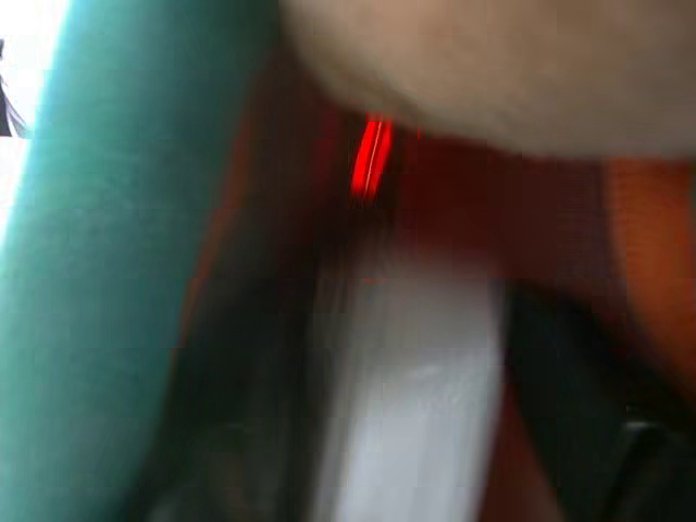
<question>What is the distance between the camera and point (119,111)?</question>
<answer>0.061 metres.</answer>
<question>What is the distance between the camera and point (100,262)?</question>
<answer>0.061 metres.</answer>
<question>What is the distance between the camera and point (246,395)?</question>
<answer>0.066 metres.</answer>
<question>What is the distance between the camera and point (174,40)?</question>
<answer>0.061 metres.</answer>
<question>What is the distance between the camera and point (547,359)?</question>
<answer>0.075 metres.</answer>
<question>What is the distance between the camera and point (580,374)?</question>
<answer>0.067 metres.</answer>
